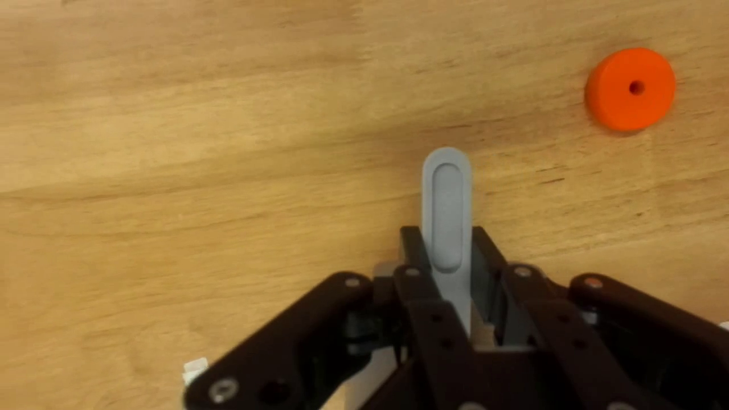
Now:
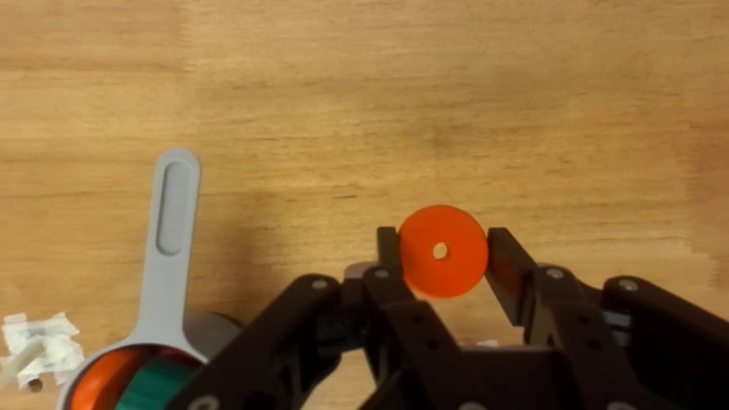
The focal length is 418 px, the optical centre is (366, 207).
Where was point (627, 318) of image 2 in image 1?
on the gripper
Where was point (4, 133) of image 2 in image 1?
[164, 159]
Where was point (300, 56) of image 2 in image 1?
[490, 25]
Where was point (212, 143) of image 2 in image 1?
[397, 139]
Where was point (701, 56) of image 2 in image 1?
out of view
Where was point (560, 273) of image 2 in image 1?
on the gripper
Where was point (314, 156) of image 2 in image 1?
[512, 139]
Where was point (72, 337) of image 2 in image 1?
hidden
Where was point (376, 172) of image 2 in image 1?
[584, 147]
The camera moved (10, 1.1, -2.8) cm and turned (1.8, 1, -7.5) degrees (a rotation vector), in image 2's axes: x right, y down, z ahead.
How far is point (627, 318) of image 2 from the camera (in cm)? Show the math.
In image 1: it moves with the camera, so can't triangulate
Depth by eye ≈ 11.3 cm
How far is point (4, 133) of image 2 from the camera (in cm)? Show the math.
In image 1: (164, 159)
Lens distortion: small
Without the rotation = (164, 159) rotated by (-1.8, -1, 7.5) degrees = (163, 145)
Parallax in x = 163 − 4 = 159 px
Pixels from centre = 163 − 366 = -203 px
Depth = (focal length × move right − pixels from centre × move ahead) / parallax = (418 × 10 − (-203) × (-2.8)) / 159 = (4180 − 568.4) / 159 = 3611.6 / 159 = 22.7 cm
